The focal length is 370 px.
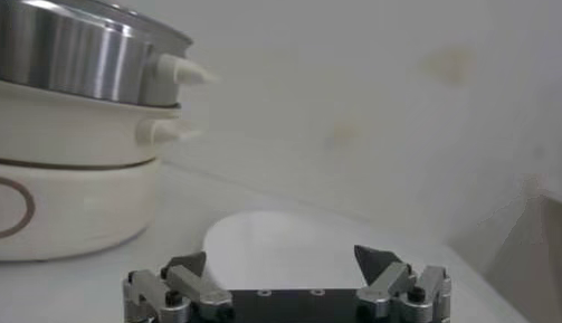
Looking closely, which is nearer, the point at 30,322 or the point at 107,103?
the point at 30,322

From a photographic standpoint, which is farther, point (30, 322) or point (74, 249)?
point (74, 249)

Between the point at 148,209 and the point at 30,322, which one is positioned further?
the point at 148,209

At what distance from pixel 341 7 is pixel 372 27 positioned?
66 mm

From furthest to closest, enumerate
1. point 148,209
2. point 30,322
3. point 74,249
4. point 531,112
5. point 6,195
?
point 531,112, point 148,209, point 74,249, point 6,195, point 30,322

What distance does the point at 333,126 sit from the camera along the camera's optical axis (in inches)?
27.42

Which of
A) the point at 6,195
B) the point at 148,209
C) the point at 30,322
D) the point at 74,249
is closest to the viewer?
the point at 30,322

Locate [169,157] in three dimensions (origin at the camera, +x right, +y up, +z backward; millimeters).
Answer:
(-221, 9, -716)

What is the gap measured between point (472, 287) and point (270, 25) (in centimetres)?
54.0

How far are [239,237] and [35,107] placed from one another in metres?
0.255

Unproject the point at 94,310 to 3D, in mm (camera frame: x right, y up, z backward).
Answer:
(-144, -114, -272)

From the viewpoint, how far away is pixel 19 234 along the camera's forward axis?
279 mm

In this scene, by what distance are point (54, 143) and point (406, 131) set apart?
22.99 inches

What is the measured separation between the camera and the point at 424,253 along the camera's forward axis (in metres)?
0.631

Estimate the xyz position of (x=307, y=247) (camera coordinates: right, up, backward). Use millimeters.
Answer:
(35, -116, -495)

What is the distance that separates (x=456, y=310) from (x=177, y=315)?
365mm

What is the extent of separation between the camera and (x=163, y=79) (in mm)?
340

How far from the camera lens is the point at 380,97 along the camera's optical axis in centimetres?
68.6

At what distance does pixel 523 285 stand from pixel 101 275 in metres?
0.784

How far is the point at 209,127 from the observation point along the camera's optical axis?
0.704 meters

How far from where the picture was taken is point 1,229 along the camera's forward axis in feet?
0.892

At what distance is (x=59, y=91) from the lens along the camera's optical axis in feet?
0.896

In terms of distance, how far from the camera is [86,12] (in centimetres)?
27.4
